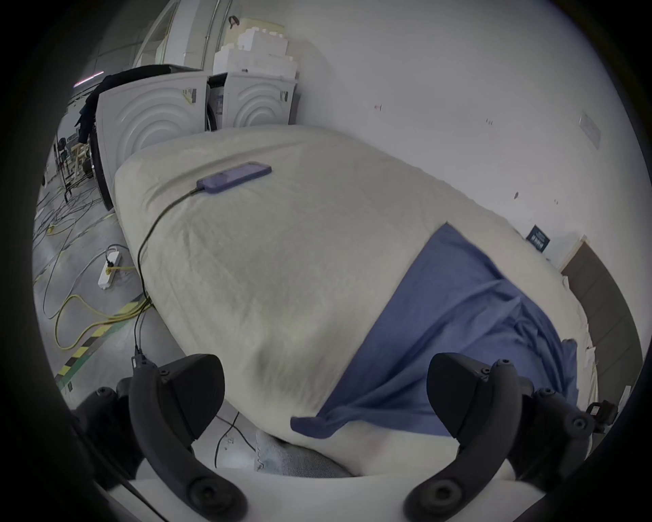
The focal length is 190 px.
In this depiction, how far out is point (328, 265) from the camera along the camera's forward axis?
0.805ft

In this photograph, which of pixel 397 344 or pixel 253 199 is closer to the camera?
pixel 397 344

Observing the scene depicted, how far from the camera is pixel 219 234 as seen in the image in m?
0.240

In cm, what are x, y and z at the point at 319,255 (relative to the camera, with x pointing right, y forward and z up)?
(-0.9, 25.5, 0.9)

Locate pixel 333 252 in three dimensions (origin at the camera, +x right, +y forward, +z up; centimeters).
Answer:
(1.0, 26.4, 1.3)

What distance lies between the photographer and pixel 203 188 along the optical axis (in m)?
0.308

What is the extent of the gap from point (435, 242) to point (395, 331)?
0.233 meters

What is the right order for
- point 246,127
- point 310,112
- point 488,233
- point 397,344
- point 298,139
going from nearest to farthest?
point 397,344
point 488,233
point 298,139
point 246,127
point 310,112

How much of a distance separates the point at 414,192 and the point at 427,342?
0.470m

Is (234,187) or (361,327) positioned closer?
(361,327)

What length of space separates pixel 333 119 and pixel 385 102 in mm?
384

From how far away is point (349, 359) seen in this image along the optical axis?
170 mm

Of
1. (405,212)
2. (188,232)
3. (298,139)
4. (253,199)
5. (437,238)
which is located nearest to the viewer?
(188,232)

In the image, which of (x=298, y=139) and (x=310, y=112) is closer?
(x=298, y=139)

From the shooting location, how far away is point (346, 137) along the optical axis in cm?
102.2

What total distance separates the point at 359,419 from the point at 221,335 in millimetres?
149

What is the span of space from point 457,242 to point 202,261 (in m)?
0.479

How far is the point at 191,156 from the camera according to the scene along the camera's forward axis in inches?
16.32

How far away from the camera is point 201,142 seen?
0.514 meters

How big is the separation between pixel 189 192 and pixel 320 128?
1090mm

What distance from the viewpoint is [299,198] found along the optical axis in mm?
345

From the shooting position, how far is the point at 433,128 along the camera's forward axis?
81.3 cm

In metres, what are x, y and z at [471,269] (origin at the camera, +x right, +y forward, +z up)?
(0.285, 0.311, -0.015)
